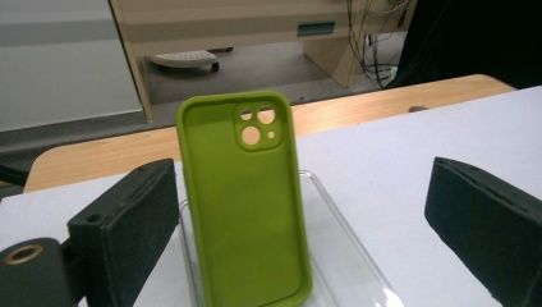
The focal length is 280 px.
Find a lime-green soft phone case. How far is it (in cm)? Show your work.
Position in the image: (239, 164)
Edge pixels: (190, 208), (299, 194)
Size in pixels = √((299 - 190)² + (208 - 194)²) = 110 px
Actual size ≈ 7.4 cm
Distance = focal length × actual size / size in pixels = 280 × 7.4 / 110 = 18.8 cm
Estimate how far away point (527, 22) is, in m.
1.090
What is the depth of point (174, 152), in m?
0.354
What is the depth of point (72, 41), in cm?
105.0
